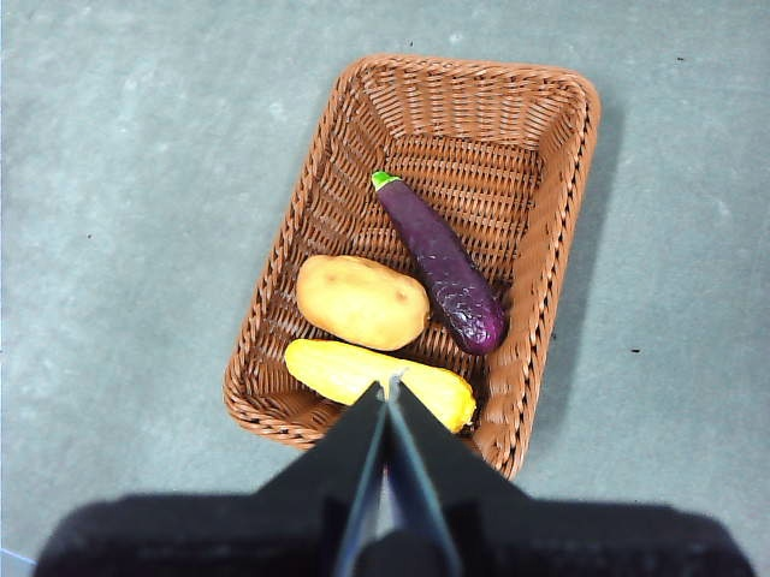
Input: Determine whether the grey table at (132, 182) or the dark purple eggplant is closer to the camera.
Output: dark purple eggplant
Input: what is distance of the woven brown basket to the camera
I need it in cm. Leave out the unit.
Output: 34.8
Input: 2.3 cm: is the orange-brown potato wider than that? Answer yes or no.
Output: yes
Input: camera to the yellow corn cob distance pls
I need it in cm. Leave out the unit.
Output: 34.8
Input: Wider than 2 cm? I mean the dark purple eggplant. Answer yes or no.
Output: yes
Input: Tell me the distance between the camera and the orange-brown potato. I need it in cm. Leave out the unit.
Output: 34.3
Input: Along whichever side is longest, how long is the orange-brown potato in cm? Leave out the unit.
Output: 9.1
